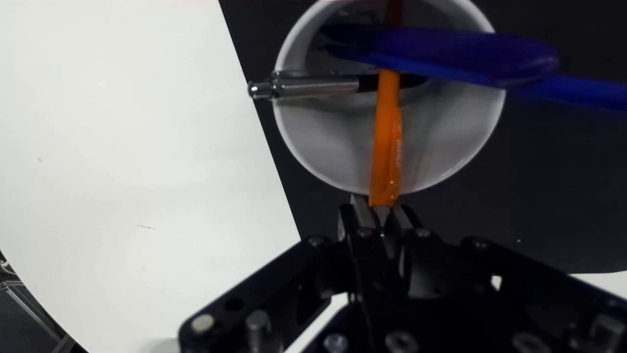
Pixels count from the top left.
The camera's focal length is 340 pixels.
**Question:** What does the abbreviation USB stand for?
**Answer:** Universal Serial Bus.

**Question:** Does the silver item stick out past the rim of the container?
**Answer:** Yes, on the left side.

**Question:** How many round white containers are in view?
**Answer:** There is one round white container.

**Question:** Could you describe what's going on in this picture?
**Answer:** A dark gripper is reaching toward a round white container seen from above. Several long, slim items, including an orange one, a blue one and a silver-and-black pen, rest in it. The surface beneath is partly black and partly white.

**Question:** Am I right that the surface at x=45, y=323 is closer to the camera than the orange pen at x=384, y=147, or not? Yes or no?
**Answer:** No.

